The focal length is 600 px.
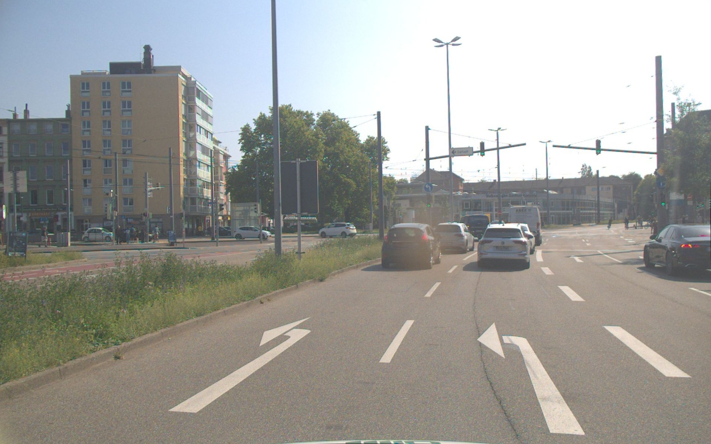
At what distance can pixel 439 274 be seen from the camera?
17215 mm

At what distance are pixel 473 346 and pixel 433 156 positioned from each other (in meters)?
31.0

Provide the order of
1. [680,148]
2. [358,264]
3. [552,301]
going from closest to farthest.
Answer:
[552,301] < [358,264] < [680,148]

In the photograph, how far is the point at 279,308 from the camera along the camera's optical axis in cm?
1076

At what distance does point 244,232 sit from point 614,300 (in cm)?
5586

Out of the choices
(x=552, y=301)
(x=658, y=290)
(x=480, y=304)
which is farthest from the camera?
(x=658, y=290)

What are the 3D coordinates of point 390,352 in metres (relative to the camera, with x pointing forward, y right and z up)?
(7.22, 0.36, -1.54)

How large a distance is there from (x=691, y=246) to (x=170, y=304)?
1451 cm

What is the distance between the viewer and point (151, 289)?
10.3m

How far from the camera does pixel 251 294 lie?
37.3 ft

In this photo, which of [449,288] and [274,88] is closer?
[449,288]

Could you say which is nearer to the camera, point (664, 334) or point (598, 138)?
point (664, 334)

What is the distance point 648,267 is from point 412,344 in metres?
15.1

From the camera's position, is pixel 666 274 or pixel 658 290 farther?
pixel 666 274

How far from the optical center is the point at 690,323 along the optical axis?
9.22 meters

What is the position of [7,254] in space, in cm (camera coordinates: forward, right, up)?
(2191, -1295, -124)

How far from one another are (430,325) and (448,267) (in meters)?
11.2

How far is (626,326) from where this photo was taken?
8.98 meters

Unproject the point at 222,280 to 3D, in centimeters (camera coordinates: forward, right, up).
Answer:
(1208, -281, -119)

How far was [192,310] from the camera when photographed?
29.7 ft

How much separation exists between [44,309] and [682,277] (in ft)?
51.6

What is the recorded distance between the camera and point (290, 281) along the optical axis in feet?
44.0

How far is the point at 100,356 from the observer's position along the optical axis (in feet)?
21.3
